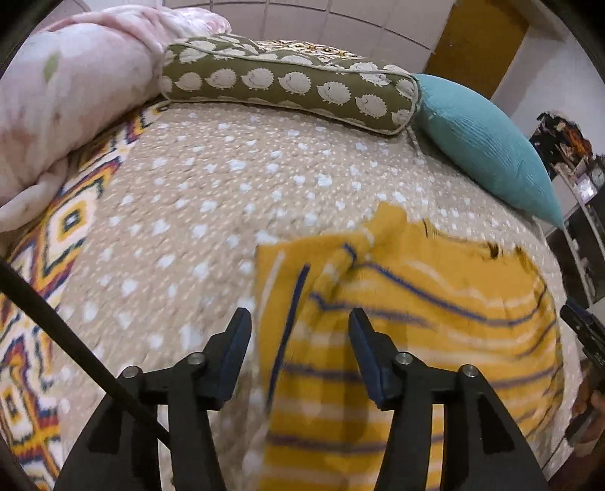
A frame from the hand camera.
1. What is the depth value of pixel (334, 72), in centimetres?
Roughly 24.4 cm.
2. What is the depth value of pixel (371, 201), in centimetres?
Roughly 24.3 cm.
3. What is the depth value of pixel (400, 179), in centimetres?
Roughly 27.8 cm.
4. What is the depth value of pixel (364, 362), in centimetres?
Roughly 8.9 cm.
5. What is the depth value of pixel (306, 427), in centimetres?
Roughly 9.8 cm.
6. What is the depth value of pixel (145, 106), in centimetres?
Roughly 29.4 cm.
